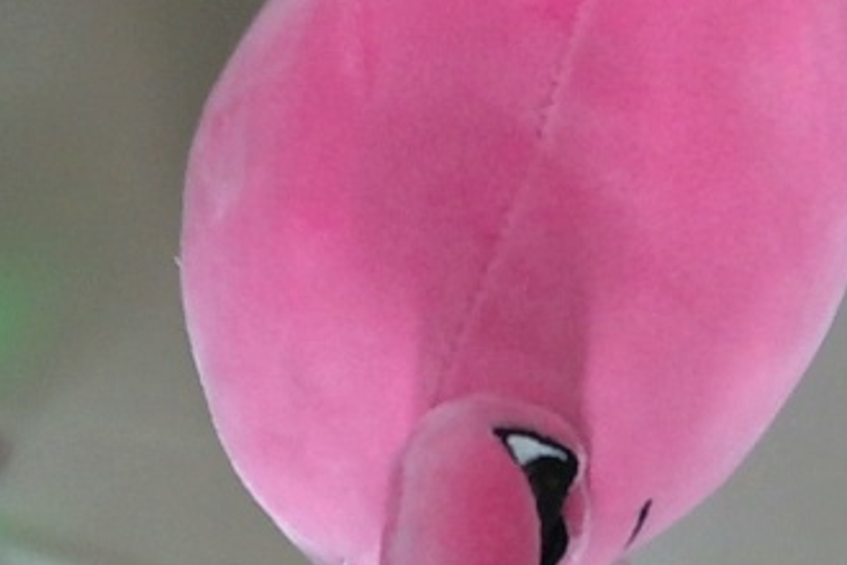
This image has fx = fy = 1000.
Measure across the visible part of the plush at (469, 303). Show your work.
Physical size ≈ 11.3 cm
Edge pixels: (195, 135), (733, 466)
Size in pixels = √((733 − 195)² + (466 − 135)²) = 632 px
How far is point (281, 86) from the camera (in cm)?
17.3
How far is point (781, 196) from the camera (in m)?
0.165
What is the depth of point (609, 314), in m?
0.157
